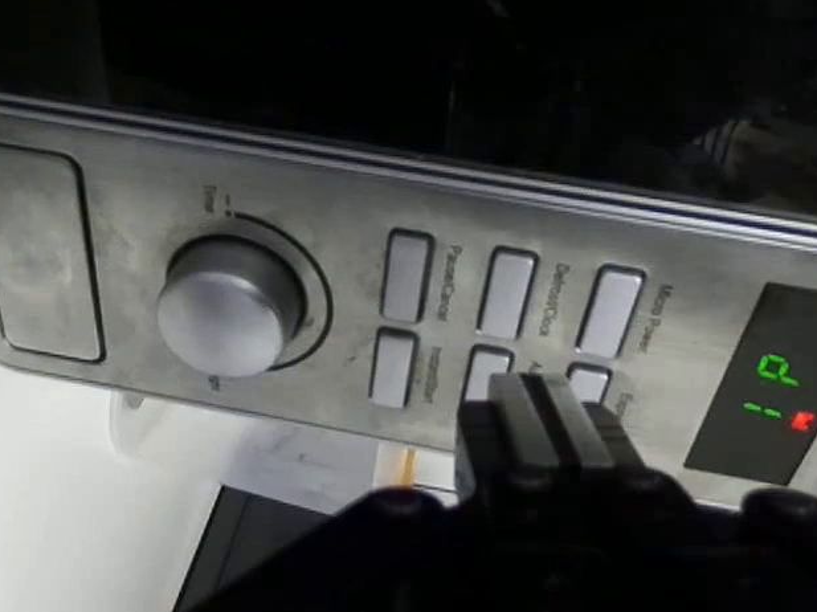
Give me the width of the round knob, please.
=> 0.029 meters
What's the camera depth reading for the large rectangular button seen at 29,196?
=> 0.213 meters
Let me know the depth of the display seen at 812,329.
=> 0.195 meters
